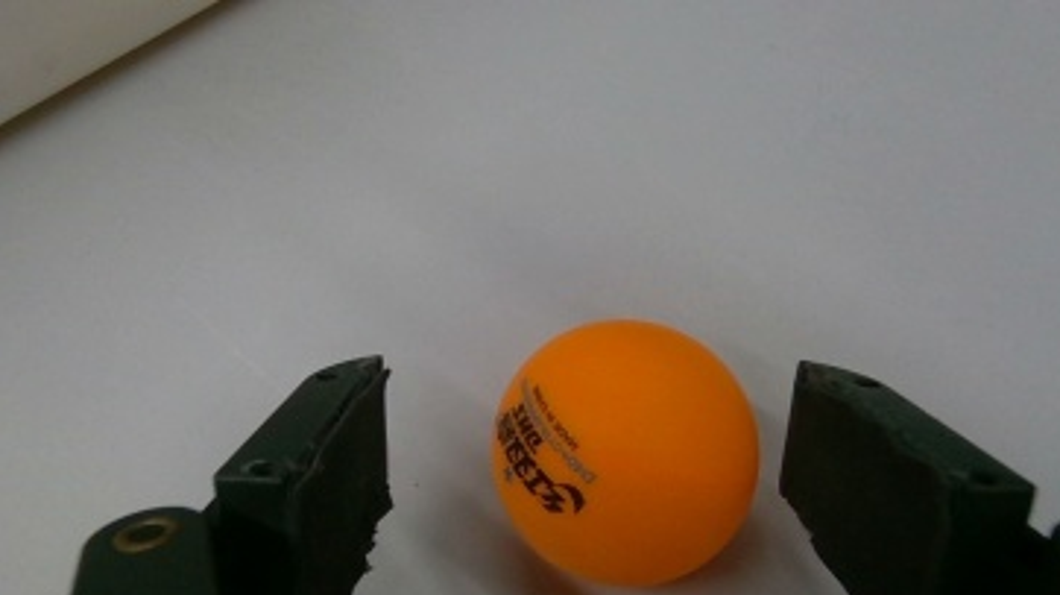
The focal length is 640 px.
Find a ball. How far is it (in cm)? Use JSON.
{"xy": [625, 429], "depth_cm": 8.3}
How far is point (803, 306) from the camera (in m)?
0.13
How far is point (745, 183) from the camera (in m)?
0.15
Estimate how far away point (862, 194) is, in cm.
14.5
